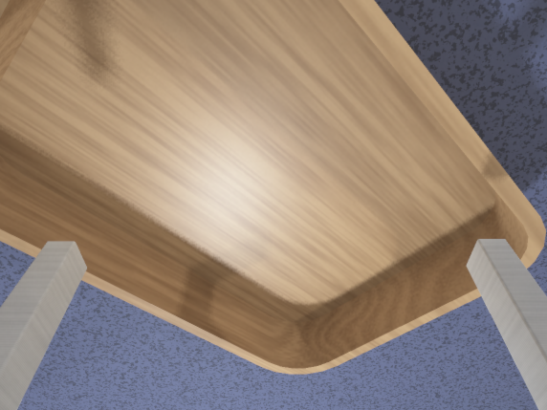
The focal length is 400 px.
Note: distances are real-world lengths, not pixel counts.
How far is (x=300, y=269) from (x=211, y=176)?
64 millimetres

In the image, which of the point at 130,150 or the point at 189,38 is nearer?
the point at 189,38

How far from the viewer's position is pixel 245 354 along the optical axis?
0.596 feet

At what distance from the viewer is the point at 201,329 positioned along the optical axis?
0.169 meters

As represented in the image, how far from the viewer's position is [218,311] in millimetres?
182

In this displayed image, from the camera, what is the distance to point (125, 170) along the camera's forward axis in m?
0.149

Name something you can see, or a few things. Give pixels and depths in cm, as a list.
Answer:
- tray (235, 159): 14.5 cm

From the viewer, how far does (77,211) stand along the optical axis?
158 millimetres

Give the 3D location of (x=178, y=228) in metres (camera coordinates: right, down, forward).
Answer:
(-0.040, 0.010, 0.167)

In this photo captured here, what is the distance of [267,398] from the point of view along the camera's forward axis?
272mm

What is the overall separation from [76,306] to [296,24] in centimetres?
17.6

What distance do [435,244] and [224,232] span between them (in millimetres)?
93

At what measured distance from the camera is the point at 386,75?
0.125 metres

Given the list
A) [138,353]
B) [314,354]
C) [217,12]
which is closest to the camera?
[217,12]

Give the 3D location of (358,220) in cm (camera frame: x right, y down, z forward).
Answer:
(3.5, 0.6, 16.4)

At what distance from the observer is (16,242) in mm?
136

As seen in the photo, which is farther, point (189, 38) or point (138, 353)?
point (138, 353)

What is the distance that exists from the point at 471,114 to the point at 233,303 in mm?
131
